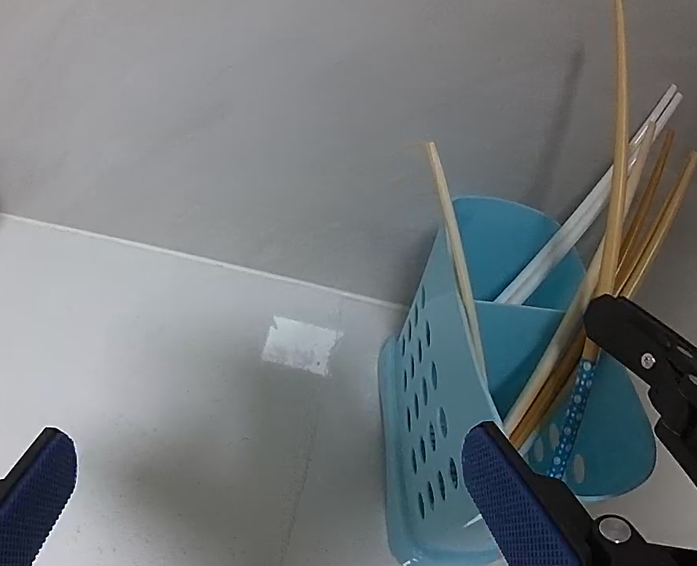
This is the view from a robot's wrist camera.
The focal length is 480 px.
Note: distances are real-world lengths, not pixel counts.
Point (619,458) lies at a distance from point (324,256) of about 22.7 cm.
In the comparison between point (619,458) and point (286,398), the closer to the camera is point (619,458).
The distance from the camera to point (471,312) comes out to 19.1 cm.
Looking through the camera, point (324,256) is about 33.1 cm away.
